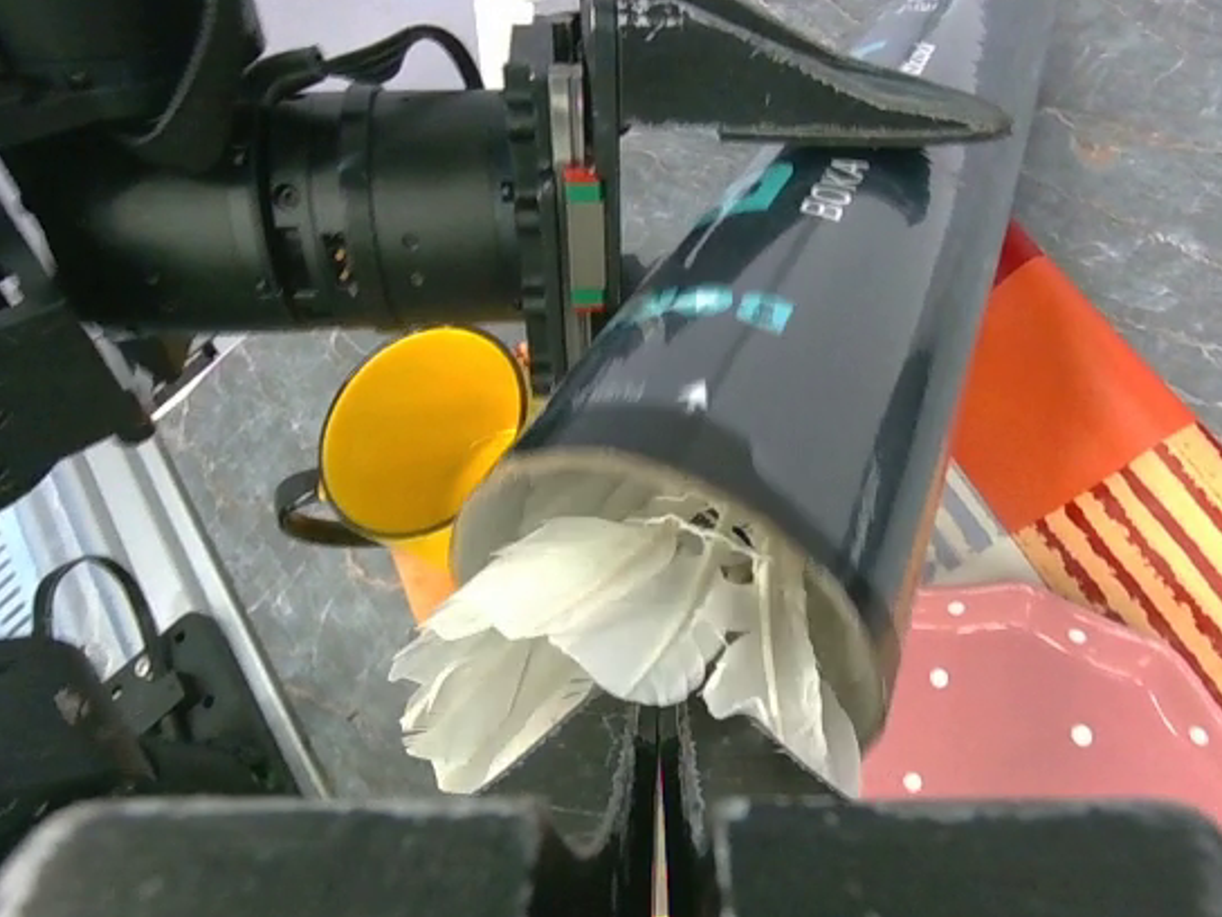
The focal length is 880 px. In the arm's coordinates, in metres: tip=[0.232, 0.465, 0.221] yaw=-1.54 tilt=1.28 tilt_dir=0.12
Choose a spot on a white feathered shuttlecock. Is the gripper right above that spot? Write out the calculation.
White feathered shuttlecock: pixel (657, 603)
Going straight down, the gripper lands at: (663, 643)
Offset right in the image ~ 0.010 m
Offset up in the image ~ -0.004 m
Image right, in the arm's axes = (cos(yaw), sin(yaw)) = (cos(-1.54), sin(-1.54)) = (0.031, -1.000)
Image up, in the arm's axes = (-sin(yaw), cos(yaw)) = (1.000, 0.031)
Move = offset right * image right + offset up * image up = 0.010 * (0.031, -1.000) + (-0.004) * (1.000, 0.031) = (-0.004, -0.010) m
Goal = tip + move = (0.232, 0.465) + (-0.004, -0.010) = (0.228, 0.455) m
Distance to move = sqrt((-0.004)**2 + (-0.010)**2) = 0.011 m
Lined up (within 0.02 m)? 0.011 < 0.02, so yes
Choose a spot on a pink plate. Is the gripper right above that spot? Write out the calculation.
Pink plate: pixel (1029, 697)
Going straight down, the gripper lands at: (663, 643)
Offset right in the image ~ 0.077 m
Offset up in the image ~ 0.024 m, ignoring height (the point only appears below the landing spot because of the viewpoint)
Image right, in the arm's axes = (cos(yaw), sin(yaw)) = (cos(-1.54), sin(-1.54)) = (0.031, -1.000)
Image up, in the arm's axes = (-sin(yaw), cos(yaw)) = (1.000, 0.031)
Move = offset right * image right + offset up * image up = 0.077 * (0.031, -1.000) + 0.024 * (1.000, 0.031) = (0.026, -0.076) m
Goal = tip + move = (0.232, 0.465) + (0.026, -0.076) = (0.258, 0.389) m
Distance to move = sqrt(0.026**2 + (-0.076)**2) = 0.080 m
Lined up (within 0.02 m)? 0.080 >= 0.02, so no
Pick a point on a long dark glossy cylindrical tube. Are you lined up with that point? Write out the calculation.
Long dark glossy cylindrical tube: pixel (785, 362)
Going straight down, the gripper lands at: (663, 643)
Offset right in the image ~ 0.028 m
Offset up in the image ~ 0.032 m
Image right, in the arm's axes = (cos(yaw), sin(yaw)) = (cos(-1.54), sin(-1.54)) = (0.031, -1.000)
Image up, in the arm's axes = (-sin(yaw), cos(yaw)) = (1.000, 0.031)
Move = offset right * image right + offset up * image up = 0.028 * (0.031, -1.000) + 0.032 * (1.000, 0.031) = (0.033, -0.027) m
Goal = tip + move = (0.232, 0.465) + (0.033, -0.027) = (0.265, 0.438) m
Distance to move = sqrt(0.033**2 + (-0.027)**2) = 0.043 m
Lined up (within 0.02 m)? 0.043 >= 0.02, so no
